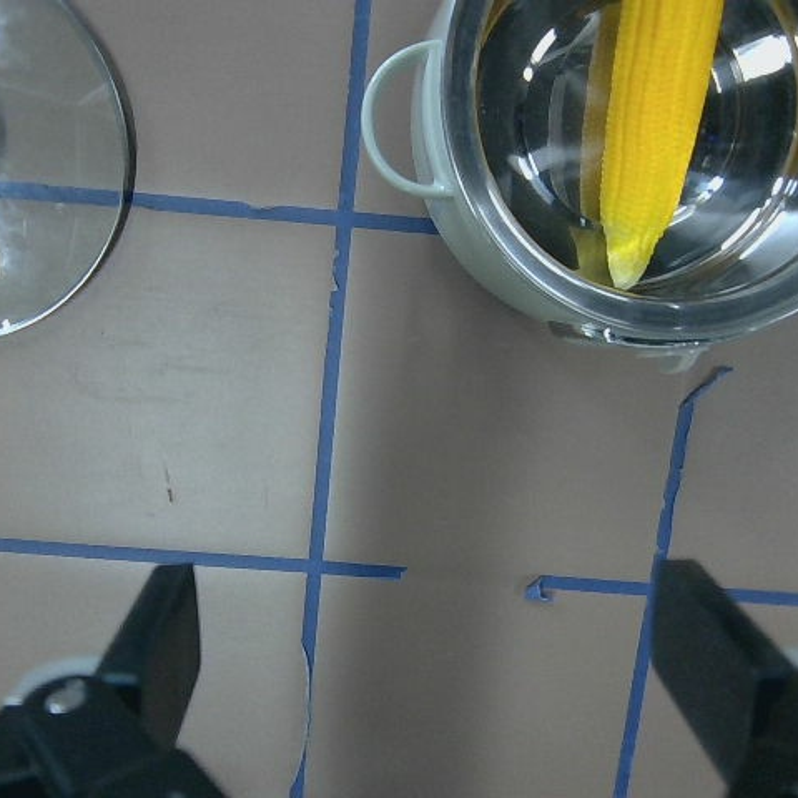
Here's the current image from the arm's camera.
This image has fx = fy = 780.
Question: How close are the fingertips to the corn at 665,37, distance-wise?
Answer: 36.2 cm.

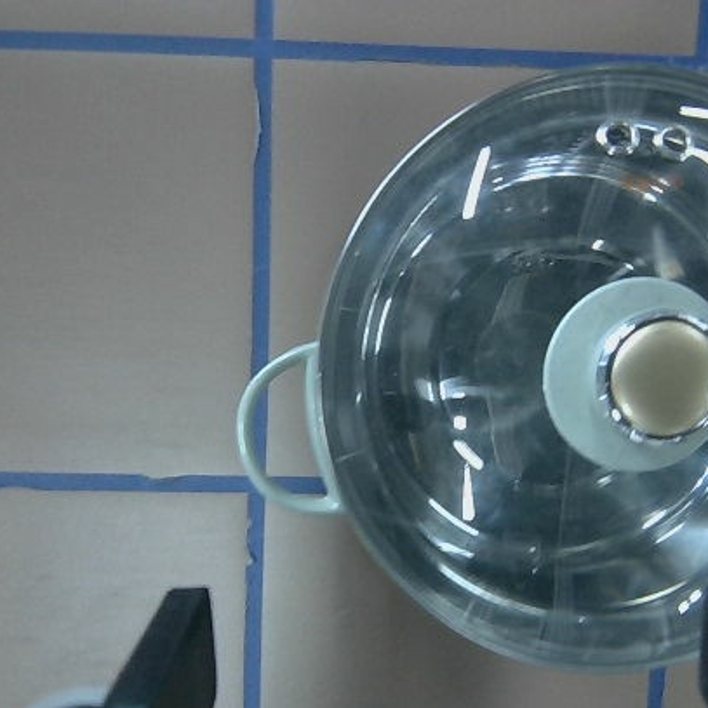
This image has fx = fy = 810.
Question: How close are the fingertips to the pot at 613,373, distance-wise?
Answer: 13.6 cm.

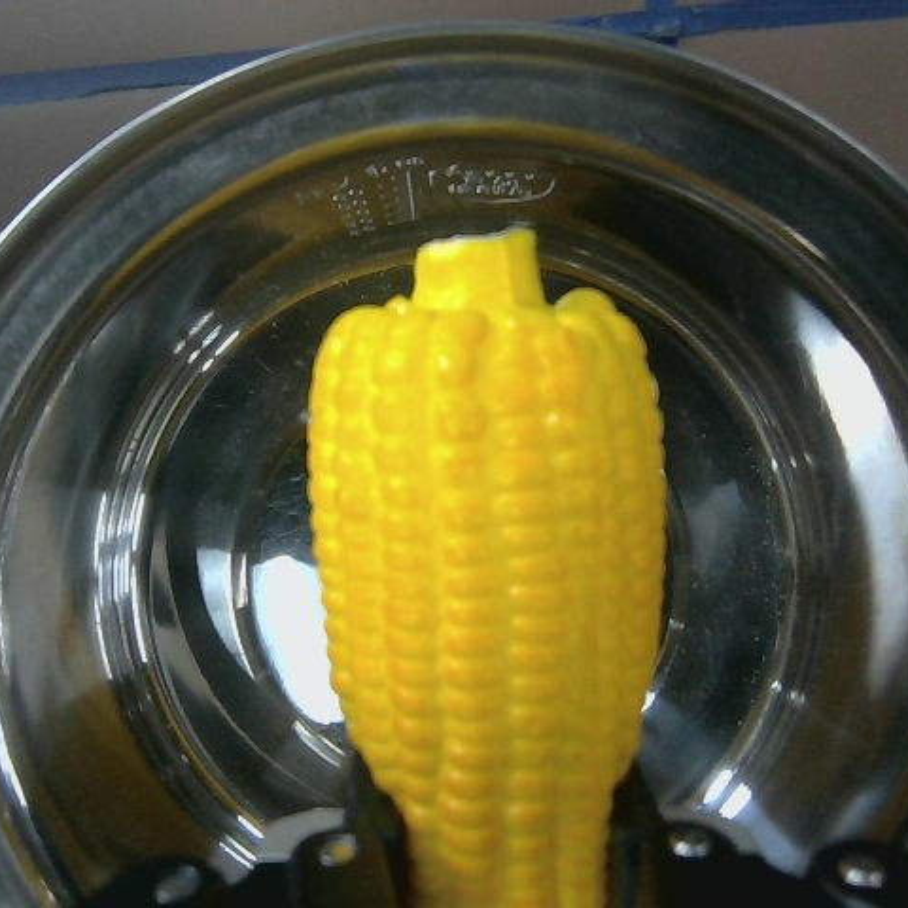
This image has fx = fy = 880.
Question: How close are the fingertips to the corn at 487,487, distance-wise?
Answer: 6.5 cm.

